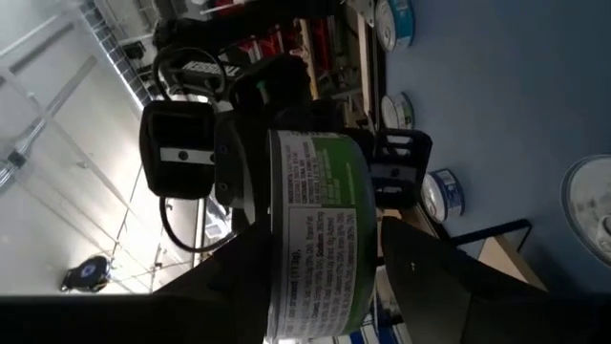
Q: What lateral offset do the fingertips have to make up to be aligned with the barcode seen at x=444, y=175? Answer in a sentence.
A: The lateral move that lines the hand up with the barcode seen at x=444, y=175 is 20.5 cm to the right.
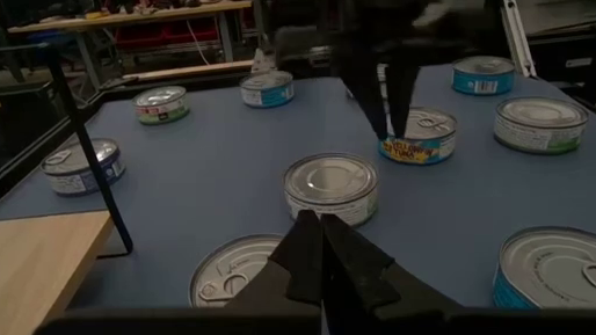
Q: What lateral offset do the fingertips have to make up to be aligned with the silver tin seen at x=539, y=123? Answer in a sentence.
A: The lateral move that lines the hand up with the silver tin seen at x=539, y=123 is 24.7 cm to the right.
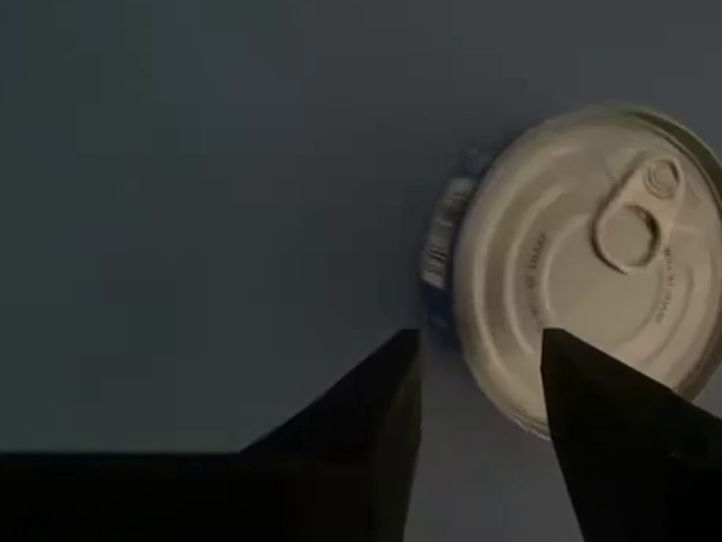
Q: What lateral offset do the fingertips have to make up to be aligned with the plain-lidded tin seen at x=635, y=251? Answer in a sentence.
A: The lateral move that lines the hand up with the plain-lidded tin is 3.7 cm to the right.
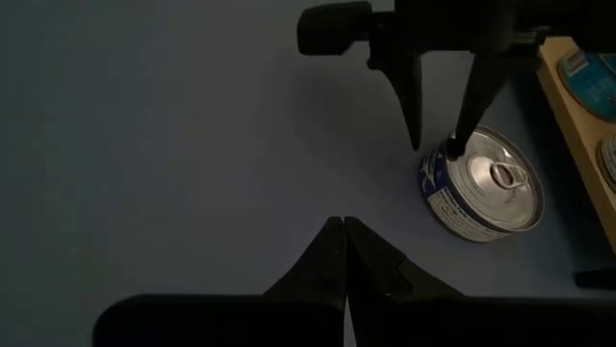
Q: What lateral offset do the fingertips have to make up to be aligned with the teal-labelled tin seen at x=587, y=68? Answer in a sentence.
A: The lateral move that lines the hand up with the teal-labelled tin is 23.2 cm to the right.
